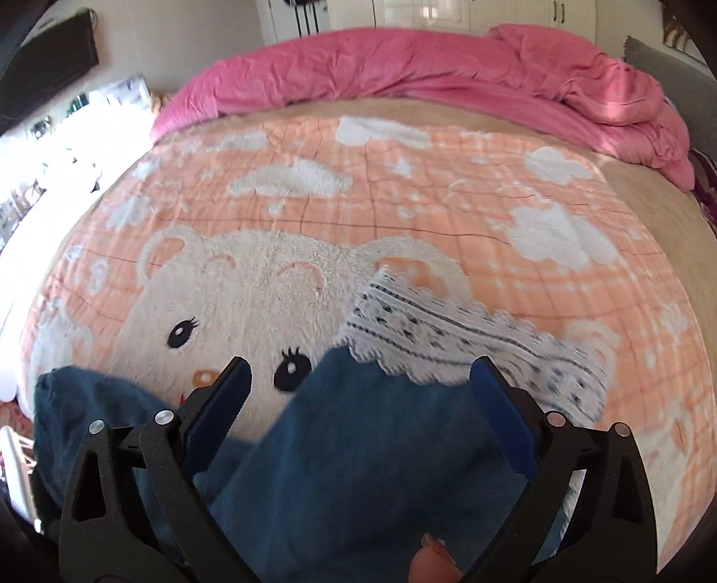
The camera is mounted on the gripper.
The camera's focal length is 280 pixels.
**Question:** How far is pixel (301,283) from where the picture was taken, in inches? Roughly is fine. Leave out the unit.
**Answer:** 9

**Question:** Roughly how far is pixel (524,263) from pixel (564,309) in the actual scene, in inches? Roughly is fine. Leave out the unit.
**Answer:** 2

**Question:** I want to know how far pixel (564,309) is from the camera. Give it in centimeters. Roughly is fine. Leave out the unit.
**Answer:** 18

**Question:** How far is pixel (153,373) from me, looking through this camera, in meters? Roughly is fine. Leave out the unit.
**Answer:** 0.18

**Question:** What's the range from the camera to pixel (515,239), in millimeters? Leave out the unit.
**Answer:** 233

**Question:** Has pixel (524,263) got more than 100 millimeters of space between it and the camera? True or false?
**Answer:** true

